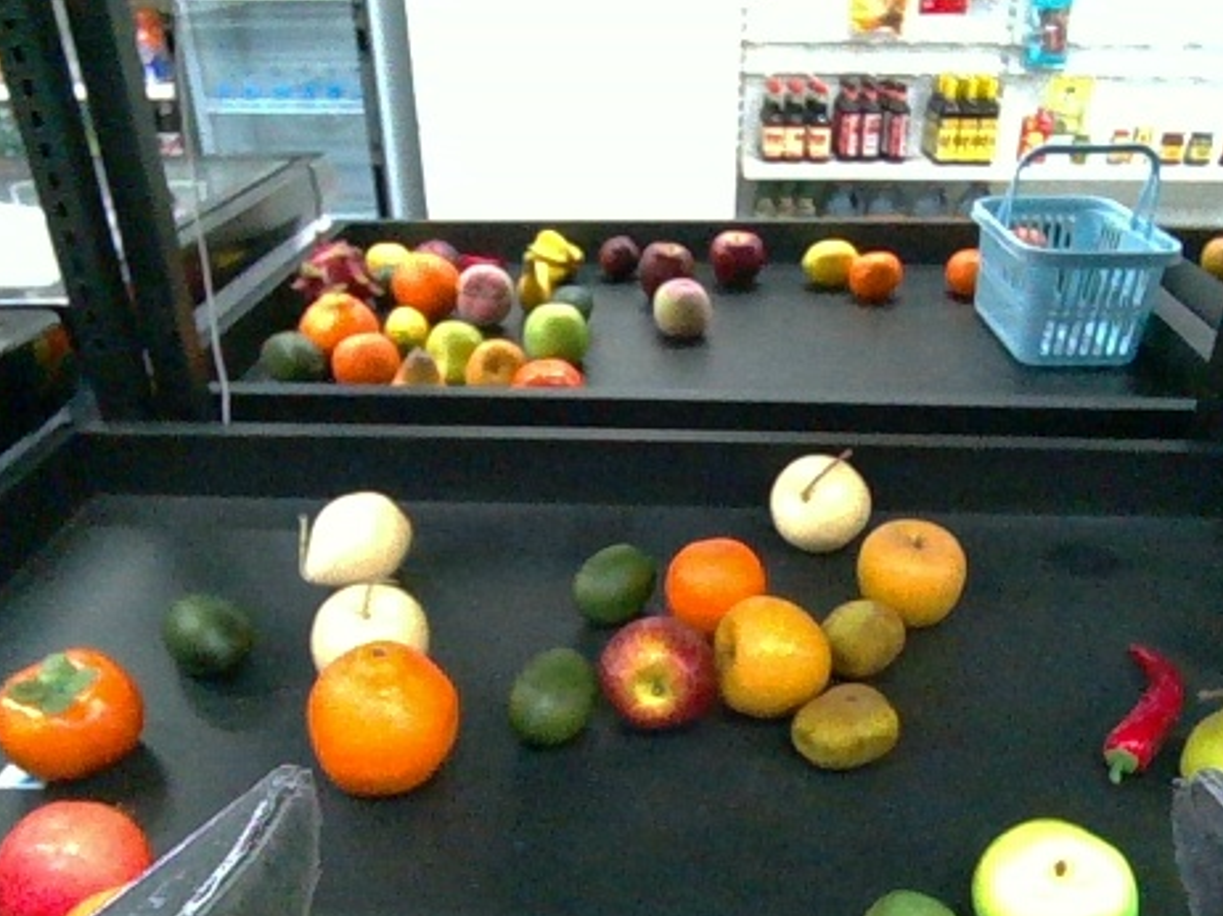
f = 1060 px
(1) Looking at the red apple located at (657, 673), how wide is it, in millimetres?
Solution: 79 millimetres
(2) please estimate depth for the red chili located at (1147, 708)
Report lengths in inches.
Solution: 28.8 inches
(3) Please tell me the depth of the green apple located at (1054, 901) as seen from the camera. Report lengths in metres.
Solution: 0.540 metres
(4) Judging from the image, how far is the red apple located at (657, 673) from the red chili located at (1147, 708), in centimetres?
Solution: 34.3 centimetres
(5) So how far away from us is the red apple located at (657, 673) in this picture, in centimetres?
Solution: 71.4 centimetres
